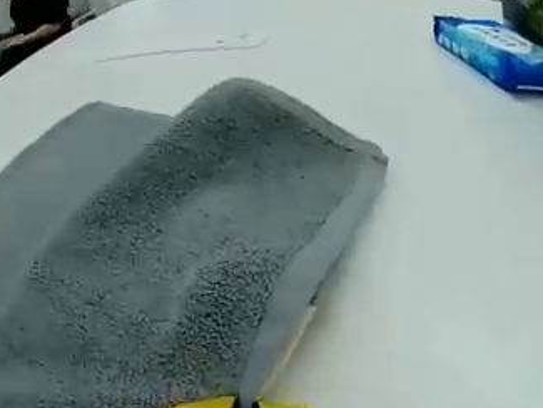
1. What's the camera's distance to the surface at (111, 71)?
439 mm
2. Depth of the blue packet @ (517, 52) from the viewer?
278 mm
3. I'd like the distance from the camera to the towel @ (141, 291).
138 mm
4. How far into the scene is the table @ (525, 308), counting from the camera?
132 mm
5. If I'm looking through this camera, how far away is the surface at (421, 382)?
117 mm
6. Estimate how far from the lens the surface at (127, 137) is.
262 mm
